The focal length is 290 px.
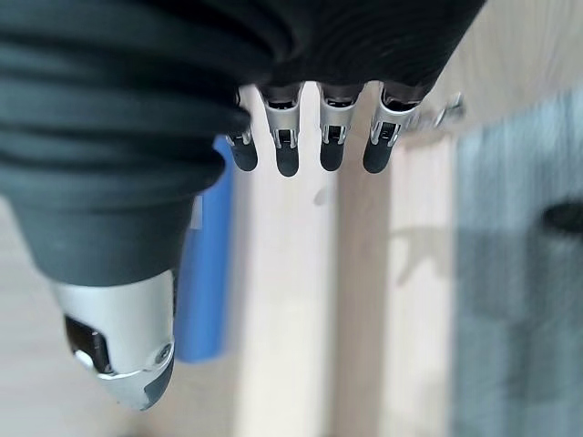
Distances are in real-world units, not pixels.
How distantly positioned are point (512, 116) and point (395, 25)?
2.026 feet

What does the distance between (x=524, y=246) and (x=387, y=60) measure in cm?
60.1

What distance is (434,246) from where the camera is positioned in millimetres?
530

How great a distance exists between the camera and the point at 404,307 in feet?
1.84

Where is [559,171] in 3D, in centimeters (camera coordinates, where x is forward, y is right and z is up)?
(47.3, 47.1, 10.2)

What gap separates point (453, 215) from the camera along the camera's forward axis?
51.2 centimetres

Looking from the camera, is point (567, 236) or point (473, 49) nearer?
point (473, 49)

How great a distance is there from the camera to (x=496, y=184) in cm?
52.9

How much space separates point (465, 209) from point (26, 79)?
654mm

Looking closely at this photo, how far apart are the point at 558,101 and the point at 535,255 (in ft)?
0.85

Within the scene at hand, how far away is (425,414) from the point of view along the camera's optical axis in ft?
1.76

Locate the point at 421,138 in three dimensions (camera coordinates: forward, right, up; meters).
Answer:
(0.532, 0.266, 0.174)

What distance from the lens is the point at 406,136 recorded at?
20.58 inches

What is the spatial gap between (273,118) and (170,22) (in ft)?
0.38

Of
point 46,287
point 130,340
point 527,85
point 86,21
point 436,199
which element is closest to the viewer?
point 86,21

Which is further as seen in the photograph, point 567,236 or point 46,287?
point 567,236

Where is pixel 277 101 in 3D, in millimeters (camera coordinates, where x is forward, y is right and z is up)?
(125, 0, 57)

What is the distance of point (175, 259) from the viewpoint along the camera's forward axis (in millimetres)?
68

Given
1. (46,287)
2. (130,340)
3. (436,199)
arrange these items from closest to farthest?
(130,340) → (46,287) → (436,199)

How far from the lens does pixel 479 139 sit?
543 millimetres

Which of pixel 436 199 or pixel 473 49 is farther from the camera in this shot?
pixel 436 199

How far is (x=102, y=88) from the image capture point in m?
0.04

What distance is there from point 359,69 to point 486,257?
0.60 m
